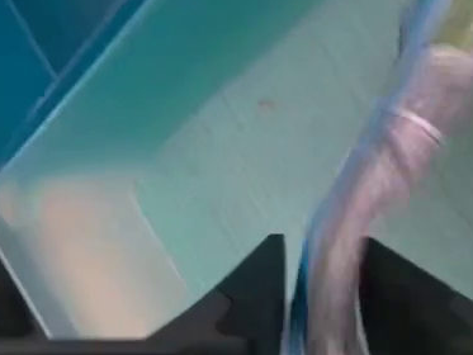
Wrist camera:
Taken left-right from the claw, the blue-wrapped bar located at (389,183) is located 0.012 m right.
